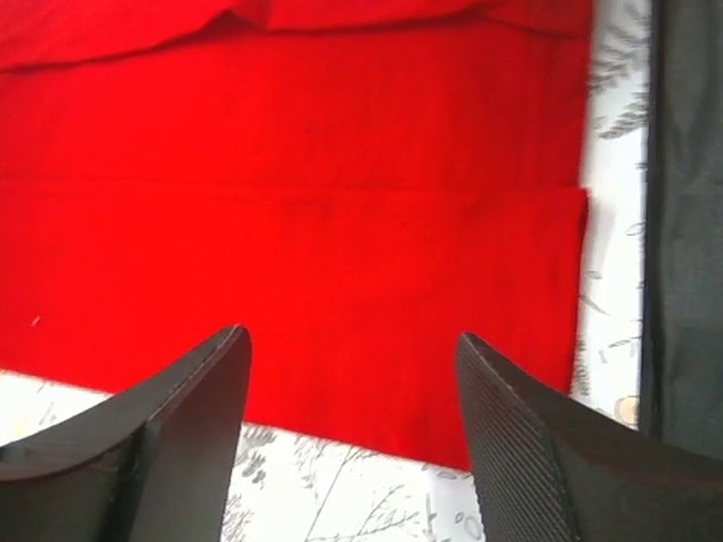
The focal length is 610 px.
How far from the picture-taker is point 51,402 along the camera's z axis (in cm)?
31.0

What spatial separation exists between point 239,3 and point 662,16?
0.18 meters

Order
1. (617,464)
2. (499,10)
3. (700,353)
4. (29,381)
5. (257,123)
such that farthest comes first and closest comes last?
(29,381) → (257,123) → (499,10) → (700,353) → (617,464)

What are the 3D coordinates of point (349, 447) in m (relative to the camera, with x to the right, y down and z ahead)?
(-0.005, 0.074, 0.252)

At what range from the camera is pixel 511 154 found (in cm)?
23.7

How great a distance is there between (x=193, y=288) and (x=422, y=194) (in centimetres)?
11.6

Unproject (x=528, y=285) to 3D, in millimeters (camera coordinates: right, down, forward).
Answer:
(64, 6, 231)

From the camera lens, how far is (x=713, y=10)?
21.8 cm

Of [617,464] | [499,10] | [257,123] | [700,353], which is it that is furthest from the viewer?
[257,123]

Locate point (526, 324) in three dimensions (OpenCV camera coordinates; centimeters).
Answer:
(6.3, 2.0, 22.9)

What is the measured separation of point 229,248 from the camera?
0.910 ft

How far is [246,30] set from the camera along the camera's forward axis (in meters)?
0.28

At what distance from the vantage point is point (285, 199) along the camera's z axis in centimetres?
27.0

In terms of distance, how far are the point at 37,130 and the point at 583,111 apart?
277 mm

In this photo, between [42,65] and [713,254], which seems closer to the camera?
[713,254]

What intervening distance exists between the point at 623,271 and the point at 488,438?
0.444 feet

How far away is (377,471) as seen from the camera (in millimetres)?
247

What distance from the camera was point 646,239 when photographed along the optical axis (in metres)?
0.22

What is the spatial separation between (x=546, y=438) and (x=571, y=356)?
15.2 centimetres

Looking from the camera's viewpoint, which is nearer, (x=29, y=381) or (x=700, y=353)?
(x=700, y=353)

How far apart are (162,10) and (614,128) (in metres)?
0.22

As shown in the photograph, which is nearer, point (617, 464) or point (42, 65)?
point (617, 464)

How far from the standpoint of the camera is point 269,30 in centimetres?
27.9
